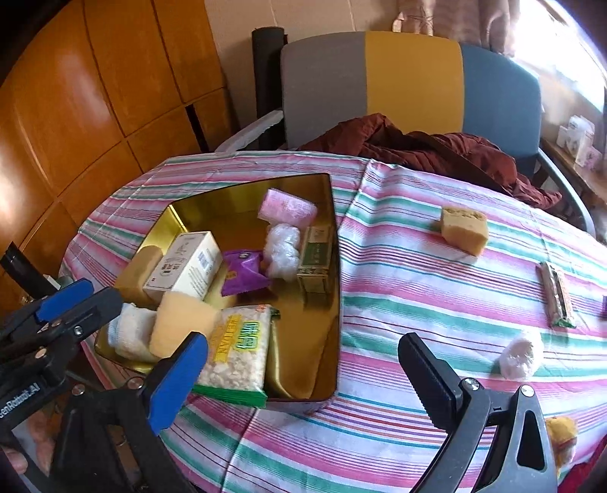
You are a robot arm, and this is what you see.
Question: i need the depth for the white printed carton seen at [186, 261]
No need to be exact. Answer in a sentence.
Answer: In this image, the depth of the white printed carton seen at [186, 261] is roughly 23 cm.

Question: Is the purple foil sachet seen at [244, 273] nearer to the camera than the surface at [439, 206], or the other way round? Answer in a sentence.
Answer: Weighing the surface at [439, 206] against the purple foil sachet seen at [244, 273] for camera distance, the nearer is the purple foil sachet seen at [244, 273].

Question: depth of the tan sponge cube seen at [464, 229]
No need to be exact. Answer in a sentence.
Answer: The camera depth at the tan sponge cube seen at [464, 229] is 23 cm.

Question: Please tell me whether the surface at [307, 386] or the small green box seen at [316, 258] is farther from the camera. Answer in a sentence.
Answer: Of the surface at [307, 386] and the small green box seen at [316, 258], the one sitting further away is the small green box seen at [316, 258].

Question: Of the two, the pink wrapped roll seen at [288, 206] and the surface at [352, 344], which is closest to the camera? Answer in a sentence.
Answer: From the camera's viewpoint, the closer of the pink wrapped roll seen at [288, 206] and the surface at [352, 344] is the surface at [352, 344].

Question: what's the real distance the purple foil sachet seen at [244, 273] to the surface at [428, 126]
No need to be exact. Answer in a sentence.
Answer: The actual distance between the purple foil sachet seen at [244, 273] and the surface at [428, 126] is close to 86 cm.

